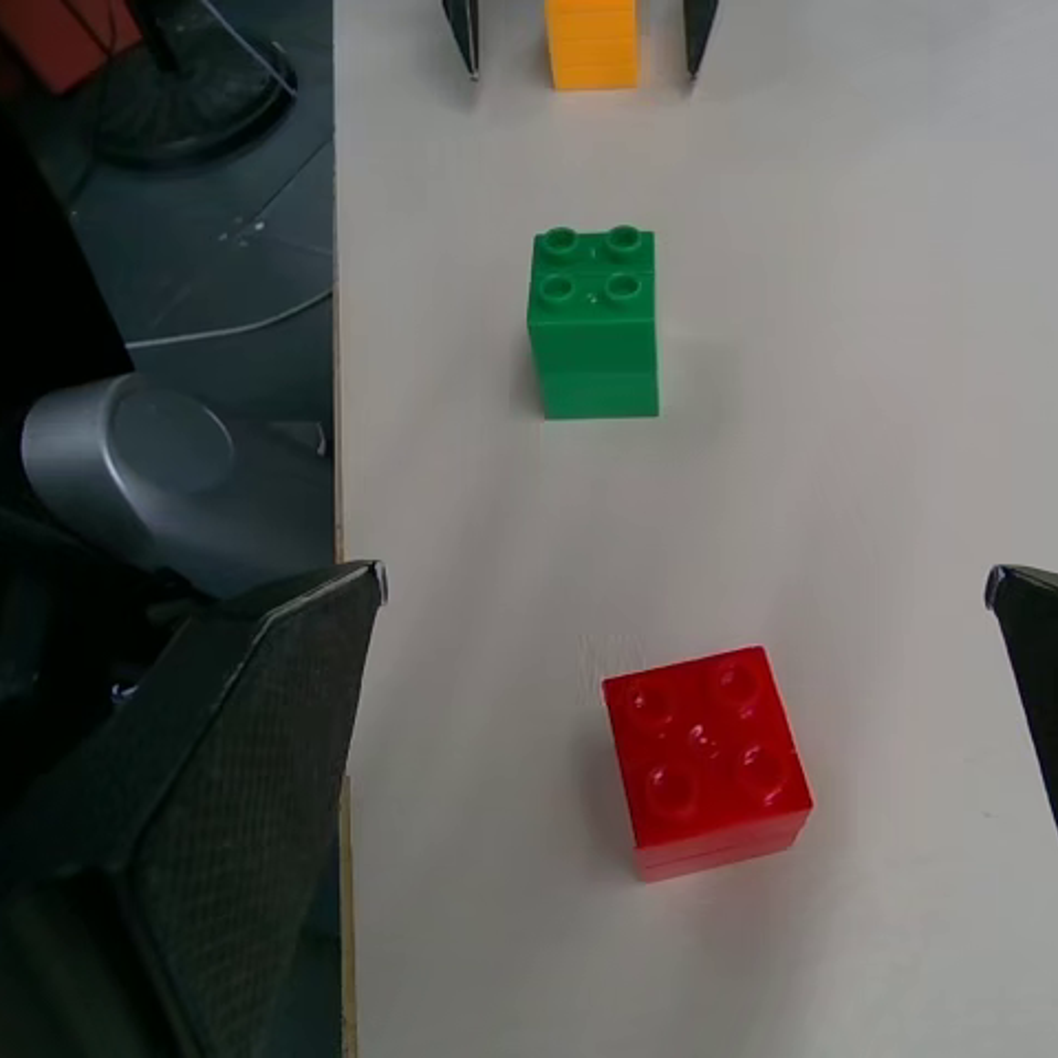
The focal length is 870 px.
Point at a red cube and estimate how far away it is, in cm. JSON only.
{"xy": [713, 770], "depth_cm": 14.9}
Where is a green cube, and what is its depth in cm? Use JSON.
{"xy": [594, 281], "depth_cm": 20.6}
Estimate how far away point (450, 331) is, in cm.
25.2
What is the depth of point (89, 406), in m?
0.366
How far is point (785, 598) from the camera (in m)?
0.201
